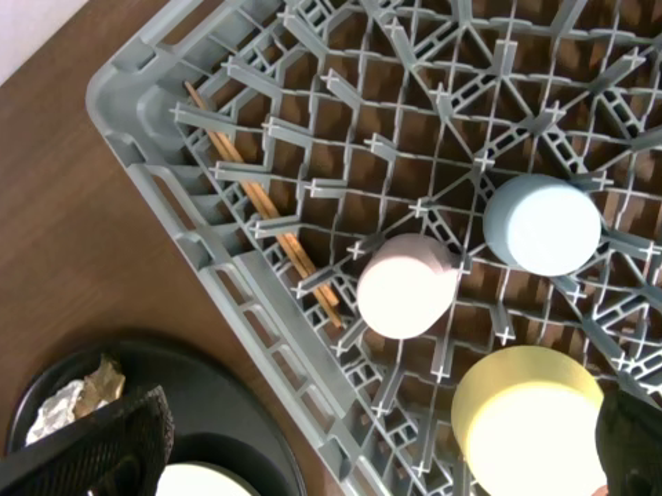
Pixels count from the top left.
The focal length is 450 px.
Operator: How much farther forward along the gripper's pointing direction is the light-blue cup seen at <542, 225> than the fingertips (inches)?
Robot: 7.3 inches
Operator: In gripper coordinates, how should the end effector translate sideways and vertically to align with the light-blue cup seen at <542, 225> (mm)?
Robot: 99 millimetres to the right; 31 millimetres down
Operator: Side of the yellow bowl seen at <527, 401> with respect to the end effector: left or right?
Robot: Right
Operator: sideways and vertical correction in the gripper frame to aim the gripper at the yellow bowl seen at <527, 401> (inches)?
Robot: 3.9 inches to the right; 6.0 inches down
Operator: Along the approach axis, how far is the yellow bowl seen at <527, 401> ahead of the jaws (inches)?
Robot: 6.4 inches
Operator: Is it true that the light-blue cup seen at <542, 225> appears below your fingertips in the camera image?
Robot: No
